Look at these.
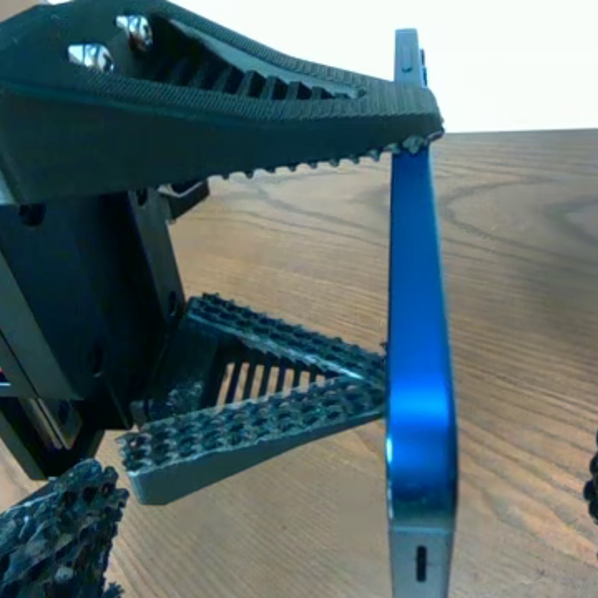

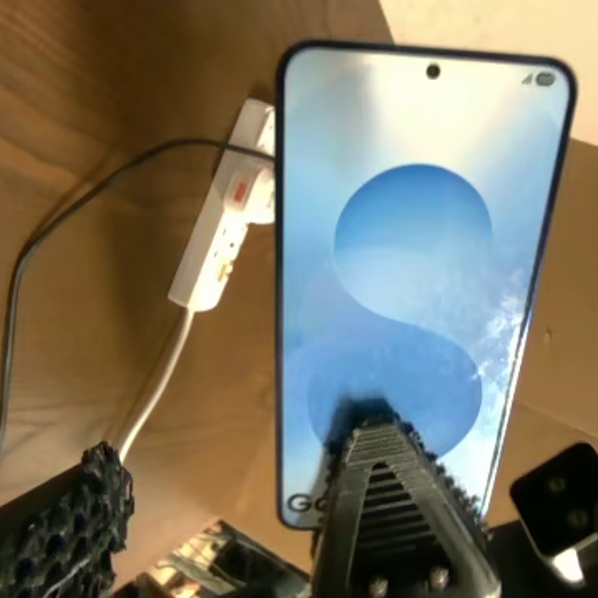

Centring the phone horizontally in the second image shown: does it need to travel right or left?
left
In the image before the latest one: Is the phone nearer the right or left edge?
right
